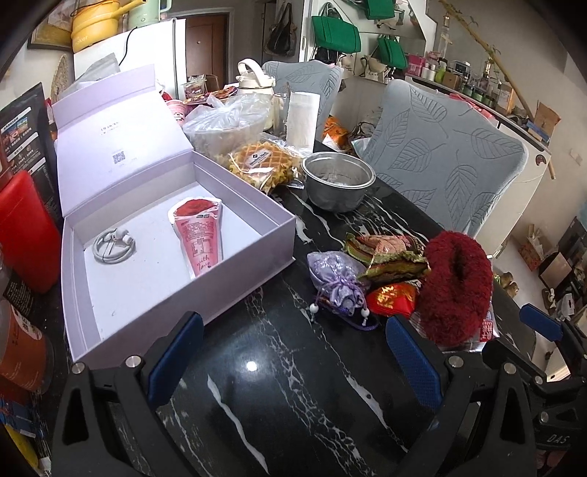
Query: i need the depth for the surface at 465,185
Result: 408 millimeters.
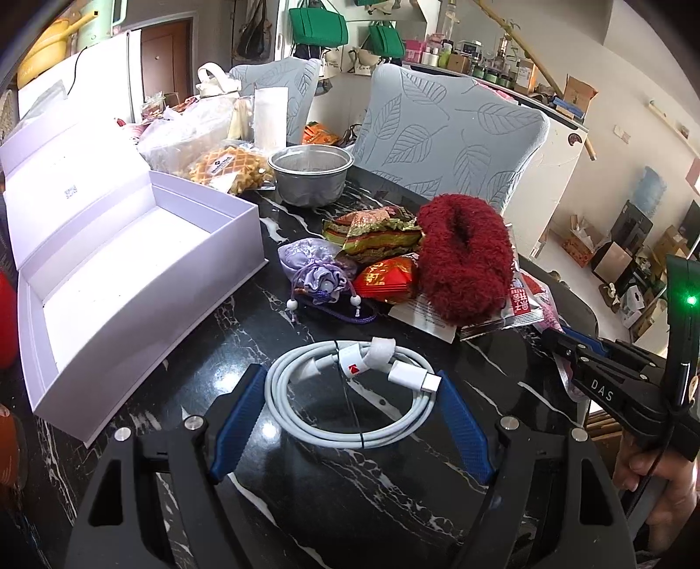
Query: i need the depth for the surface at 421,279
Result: 176 millimeters.
